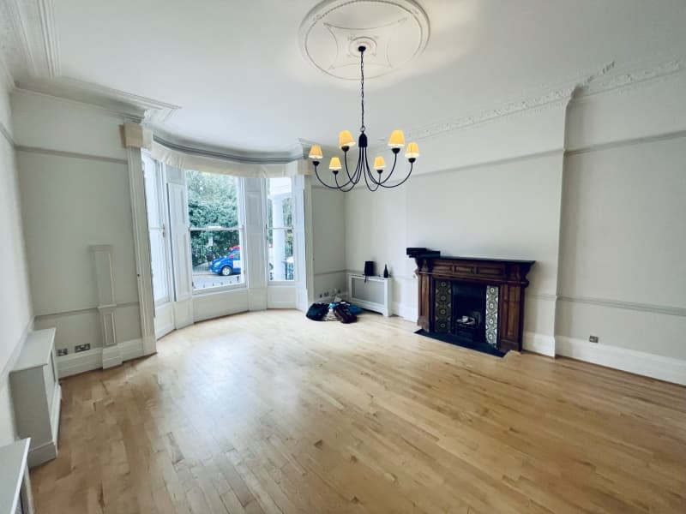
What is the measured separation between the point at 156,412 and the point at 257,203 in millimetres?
3798

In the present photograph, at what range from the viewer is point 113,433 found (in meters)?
2.29

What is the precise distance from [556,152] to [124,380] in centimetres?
543

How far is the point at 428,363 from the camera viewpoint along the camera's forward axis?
11.1ft

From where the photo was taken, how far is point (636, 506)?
1.63 m

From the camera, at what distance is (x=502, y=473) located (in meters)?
1.87

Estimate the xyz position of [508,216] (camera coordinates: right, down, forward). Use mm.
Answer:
(2146, -527, 3742)

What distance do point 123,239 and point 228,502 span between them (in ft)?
10.2

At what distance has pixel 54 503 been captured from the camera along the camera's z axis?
5.58 feet

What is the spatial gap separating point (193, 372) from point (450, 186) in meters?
4.15

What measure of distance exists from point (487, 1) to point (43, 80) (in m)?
3.99

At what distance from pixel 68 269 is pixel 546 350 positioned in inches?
220

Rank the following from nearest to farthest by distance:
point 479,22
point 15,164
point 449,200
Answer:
point 479,22 < point 15,164 < point 449,200

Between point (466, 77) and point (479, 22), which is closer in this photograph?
point (479, 22)

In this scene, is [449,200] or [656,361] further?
[449,200]

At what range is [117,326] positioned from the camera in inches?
137

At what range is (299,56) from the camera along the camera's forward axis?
8.32ft

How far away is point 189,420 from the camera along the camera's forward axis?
244cm

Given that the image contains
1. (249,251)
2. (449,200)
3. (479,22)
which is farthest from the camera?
(249,251)

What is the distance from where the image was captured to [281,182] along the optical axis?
18.5 ft

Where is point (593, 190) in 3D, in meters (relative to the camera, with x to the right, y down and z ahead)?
(2.78, -0.74, 3.21)

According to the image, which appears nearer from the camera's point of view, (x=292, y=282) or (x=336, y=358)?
(x=336, y=358)

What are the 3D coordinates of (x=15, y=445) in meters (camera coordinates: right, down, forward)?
(-1.55, 0.89, 1.38)
